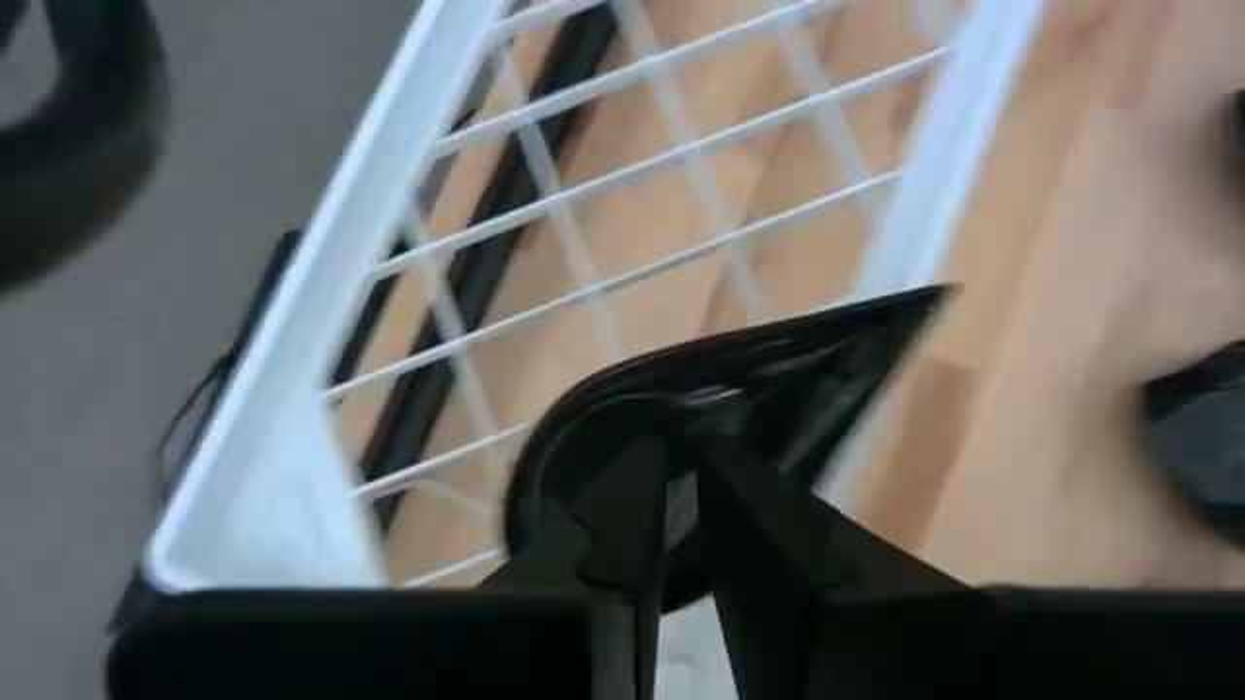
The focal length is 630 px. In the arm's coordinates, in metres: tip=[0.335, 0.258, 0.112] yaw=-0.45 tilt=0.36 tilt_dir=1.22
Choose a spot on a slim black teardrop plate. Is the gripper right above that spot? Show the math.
Slim black teardrop plate: at (779, 380)
Where the gripper would land: (665, 400)
Gap right in the image ≈ 0.018 m
Gap up in the image ≈ 0.015 m
Image right, in the arm's axes = (cos(yaw), sin(yaw)) = (cos(-0.45), sin(-0.45)) = (0.900, -0.435)
Image up, in the arm's axes = (-sin(yaw), cos(yaw)) = (0.435, 0.900)
Move = gap right × image right + gap up × image up = 0.018 × (0.900, -0.435) + 0.015 × (0.435, 0.900) = (0.023, 0.006) m
New position = tip + move = (0.335, 0.258) + (0.023, 0.006) = (0.358, 0.264) m
Distance to move = √(0.023² + 0.006²) = 0.024 m
Lined up (within 0.02 m)? 0.024 ≥ 0.02, so no
